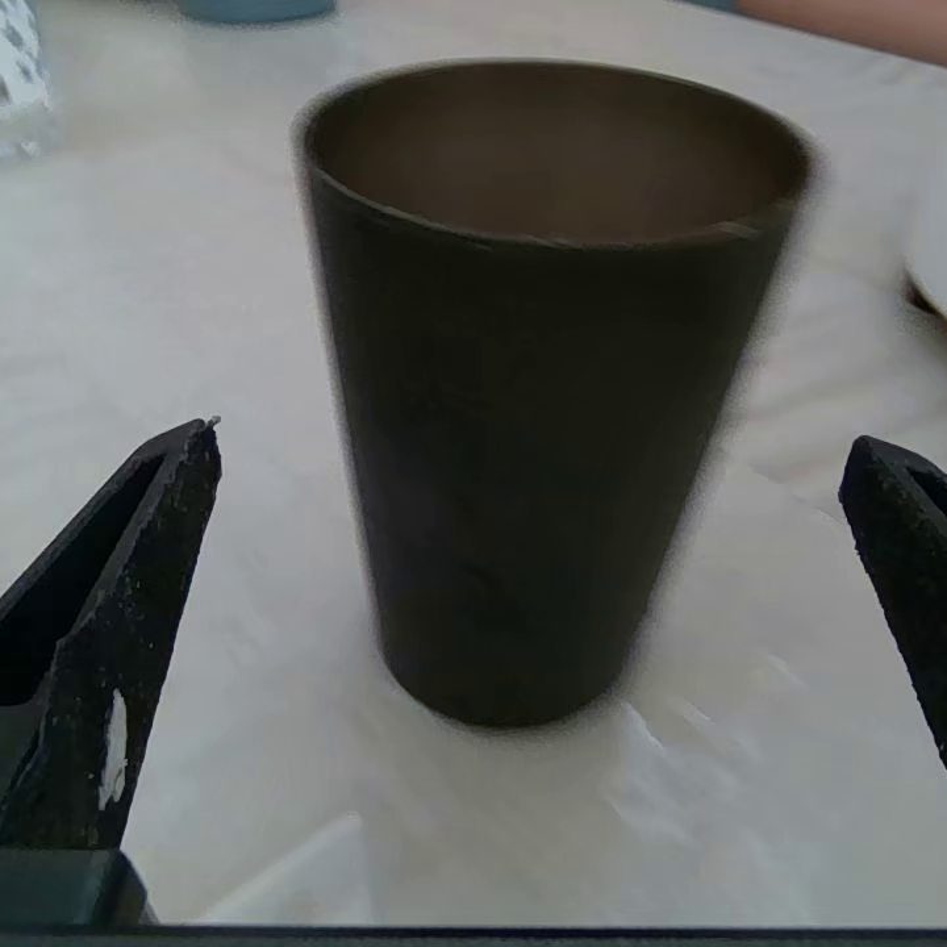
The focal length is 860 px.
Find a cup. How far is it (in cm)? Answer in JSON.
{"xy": [530, 395], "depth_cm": 13.1}
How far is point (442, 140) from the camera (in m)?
0.163
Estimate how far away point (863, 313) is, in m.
0.342
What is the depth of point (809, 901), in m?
0.163
